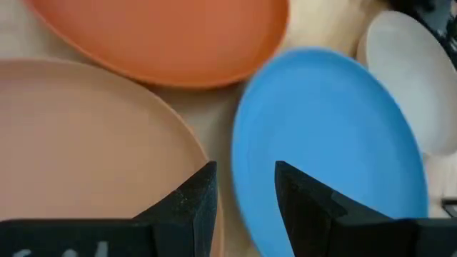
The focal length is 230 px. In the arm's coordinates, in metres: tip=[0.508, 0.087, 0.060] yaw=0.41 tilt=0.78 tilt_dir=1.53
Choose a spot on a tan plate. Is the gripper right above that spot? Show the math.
Tan plate: at (101, 148)
Going straight down, the gripper lands at: (206, 182)
Offset right in the image ≈ -0.070 m
Offset up in the image ≈ 0.017 m
Image right, in the arm's axes = (cos(yaw), sin(yaw)) = (cos(0.41), sin(0.41)) = (0.917, 0.399)
Image up, in the arm's axes = (-sin(yaw), cos(yaw)) = (-0.399, 0.917)
Move = offset right × image right + offset up × image up = -0.070 × (0.917, 0.399) + 0.017 × (-0.399, 0.917) = (-0.071, -0.012) m
Goal = tip + move = (0.508, 0.087) + (-0.071, -0.012) = (0.437, 0.075) m
Distance to move = √((-0.071)² + (-0.012)²) = 0.072 m
Lined up (within 0.02 m)? 0.072 ≥ 0.02, so no
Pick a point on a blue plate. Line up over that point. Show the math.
Blue plate: at (321, 121)
Going straight down, the gripper lands at: (206, 182)
Offset right in the image ≈ 0.112 m
Offset up in the image ≈ 0.062 m
Image right, in the arm's axes = (cos(yaw), sin(yaw)) = (cos(0.41), sin(0.41)) = (0.917, 0.399)
Image up, in the arm's axes = (-sin(yaw), cos(yaw)) = (-0.399, 0.917)
Move = offset right × image right + offset up × image up = 0.112 × (0.917, 0.399) + 0.062 × (-0.399, 0.917) = (0.078, 0.102) m
Goal = tip + move = (0.508, 0.087) + (0.078, 0.102) = (0.586, 0.189) m
Distance to move = √(0.078² + 0.102²) = 0.128 m
Lined up already (within 0.02 m)? 0.128 ≥ 0.02, so no
